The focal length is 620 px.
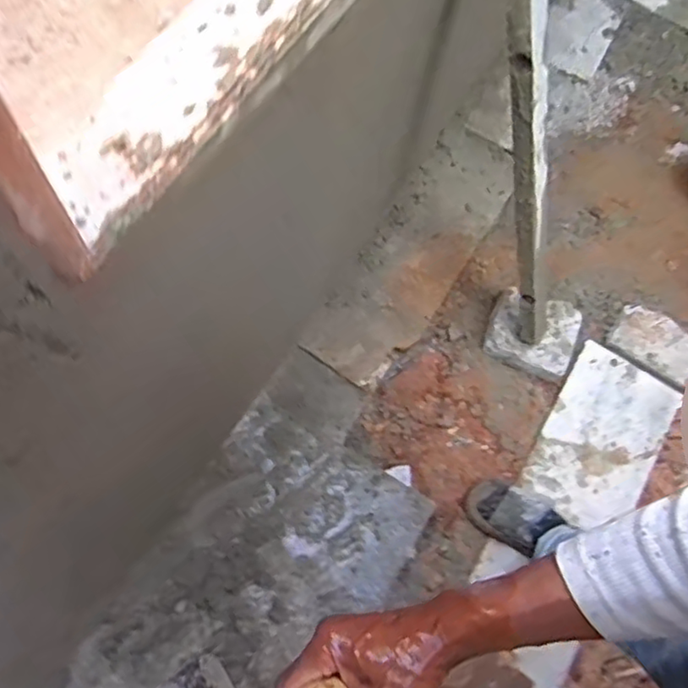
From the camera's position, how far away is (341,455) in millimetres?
1346

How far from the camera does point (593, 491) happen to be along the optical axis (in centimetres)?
149.2

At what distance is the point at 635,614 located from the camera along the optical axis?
43.9cm

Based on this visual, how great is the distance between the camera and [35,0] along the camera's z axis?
6.320 feet

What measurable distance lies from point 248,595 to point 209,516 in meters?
0.17

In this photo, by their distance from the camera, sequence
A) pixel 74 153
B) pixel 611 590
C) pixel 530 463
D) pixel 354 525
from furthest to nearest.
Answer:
pixel 530 463 > pixel 354 525 > pixel 74 153 > pixel 611 590

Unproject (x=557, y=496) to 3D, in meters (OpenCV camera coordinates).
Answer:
(0.490, 0.352, 1.487)

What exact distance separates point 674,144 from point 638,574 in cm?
187.5

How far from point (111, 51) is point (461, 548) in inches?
70.08

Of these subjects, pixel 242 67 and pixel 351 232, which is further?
pixel 351 232

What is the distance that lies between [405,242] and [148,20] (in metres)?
1.18

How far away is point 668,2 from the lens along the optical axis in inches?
82.68

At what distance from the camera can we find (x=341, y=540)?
128.1 centimetres

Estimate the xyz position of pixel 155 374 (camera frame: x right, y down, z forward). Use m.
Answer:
(-0.401, 0.063, 1.290)

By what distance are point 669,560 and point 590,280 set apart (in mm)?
1414

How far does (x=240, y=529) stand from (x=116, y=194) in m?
0.94

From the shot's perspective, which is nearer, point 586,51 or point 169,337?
point 169,337

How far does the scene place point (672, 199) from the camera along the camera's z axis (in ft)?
6.00

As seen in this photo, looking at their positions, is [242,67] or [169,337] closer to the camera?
[242,67]

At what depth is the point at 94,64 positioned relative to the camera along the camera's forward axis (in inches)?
74.26

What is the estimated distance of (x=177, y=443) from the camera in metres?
1.28

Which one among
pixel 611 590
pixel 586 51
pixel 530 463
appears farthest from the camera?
pixel 586 51

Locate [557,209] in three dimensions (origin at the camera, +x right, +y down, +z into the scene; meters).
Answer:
(0.630, -0.402, 1.883)
